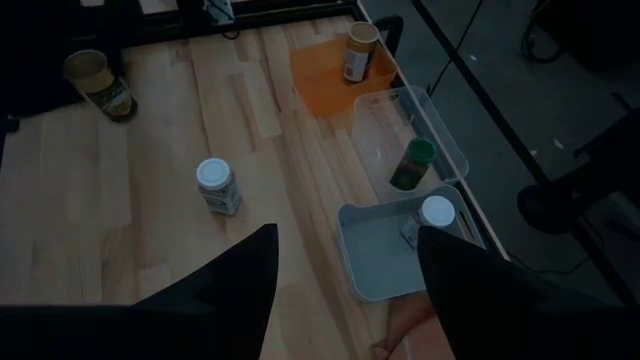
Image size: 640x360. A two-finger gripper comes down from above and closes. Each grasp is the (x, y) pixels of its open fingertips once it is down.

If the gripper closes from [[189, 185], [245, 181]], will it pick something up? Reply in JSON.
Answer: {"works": true}

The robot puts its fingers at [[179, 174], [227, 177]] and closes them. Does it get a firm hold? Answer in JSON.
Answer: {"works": false, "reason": "finger_hits_object"}

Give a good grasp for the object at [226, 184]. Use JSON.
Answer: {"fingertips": [[193, 192], [240, 174]]}

